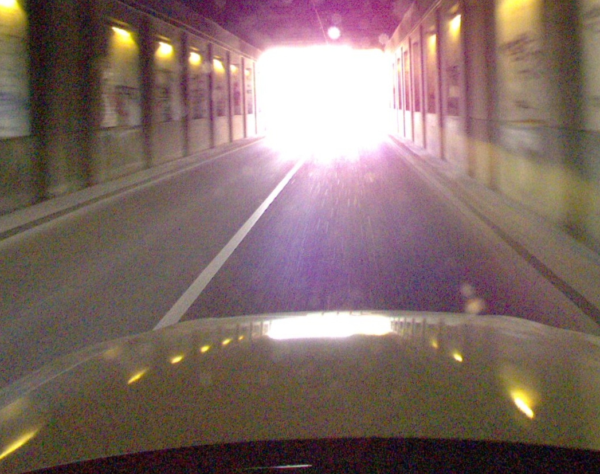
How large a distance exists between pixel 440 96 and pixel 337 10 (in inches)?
245

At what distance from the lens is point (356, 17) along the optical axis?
723 inches

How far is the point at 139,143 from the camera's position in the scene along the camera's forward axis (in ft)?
43.6

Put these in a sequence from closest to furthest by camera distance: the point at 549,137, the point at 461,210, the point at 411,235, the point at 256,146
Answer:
the point at 549,137
the point at 411,235
the point at 461,210
the point at 256,146

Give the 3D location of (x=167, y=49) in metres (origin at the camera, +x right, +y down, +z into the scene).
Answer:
(-3.87, -5.36, 15.81)

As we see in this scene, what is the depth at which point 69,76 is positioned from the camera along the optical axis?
386 inches

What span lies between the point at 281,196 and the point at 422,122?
8858 mm

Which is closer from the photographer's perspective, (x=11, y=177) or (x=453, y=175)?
(x=11, y=177)

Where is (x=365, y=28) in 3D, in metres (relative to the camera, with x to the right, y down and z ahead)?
(2.62, -8.13, 20.97)

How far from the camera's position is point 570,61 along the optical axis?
204 inches

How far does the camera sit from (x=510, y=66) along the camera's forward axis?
25.4 feet

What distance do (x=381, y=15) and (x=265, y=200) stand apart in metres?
12.1

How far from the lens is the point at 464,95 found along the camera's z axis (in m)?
10.4

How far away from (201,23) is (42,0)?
9.85 metres

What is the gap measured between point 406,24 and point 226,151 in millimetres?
7937

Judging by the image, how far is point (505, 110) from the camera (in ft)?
26.0

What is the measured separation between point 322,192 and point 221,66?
14178mm

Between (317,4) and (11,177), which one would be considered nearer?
(11,177)

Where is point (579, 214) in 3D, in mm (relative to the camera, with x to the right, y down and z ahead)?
(2763, -208, 5381)

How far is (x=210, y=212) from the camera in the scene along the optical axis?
830 cm

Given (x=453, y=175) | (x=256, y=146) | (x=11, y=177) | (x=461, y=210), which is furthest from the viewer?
(x=256, y=146)

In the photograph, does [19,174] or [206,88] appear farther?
[206,88]

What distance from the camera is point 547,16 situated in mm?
5680
